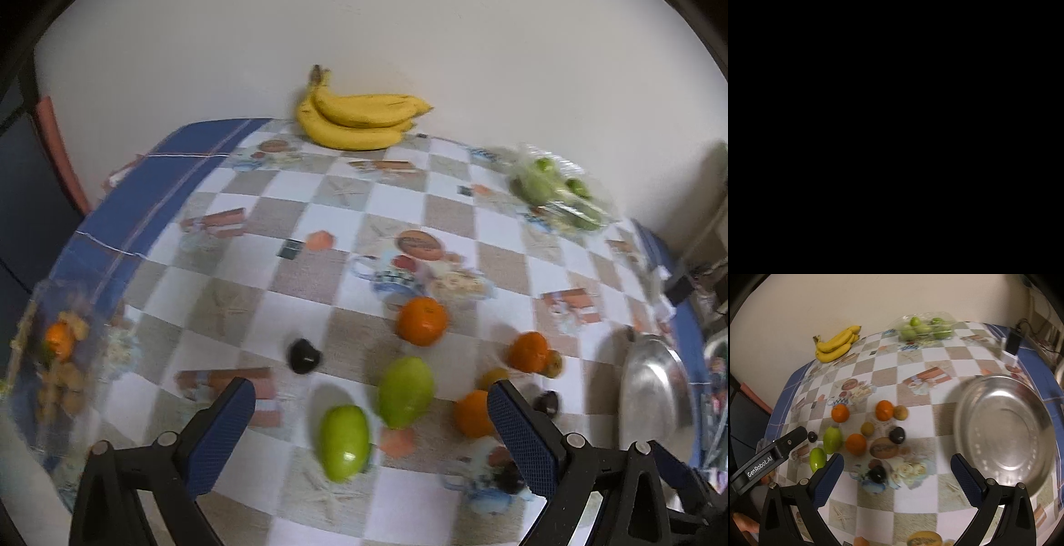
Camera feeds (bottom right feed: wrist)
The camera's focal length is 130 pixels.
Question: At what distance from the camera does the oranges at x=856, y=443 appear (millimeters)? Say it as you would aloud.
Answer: two hundred one millimetres

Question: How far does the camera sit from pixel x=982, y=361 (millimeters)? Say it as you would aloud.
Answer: two hundred forty-four millimetres

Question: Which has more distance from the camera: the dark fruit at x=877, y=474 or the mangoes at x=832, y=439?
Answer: the mangoes

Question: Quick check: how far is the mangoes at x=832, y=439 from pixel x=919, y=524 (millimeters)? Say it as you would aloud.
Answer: two hundred ten millimetres

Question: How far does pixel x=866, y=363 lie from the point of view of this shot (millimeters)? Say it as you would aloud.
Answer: three hundred forty-five millimetres

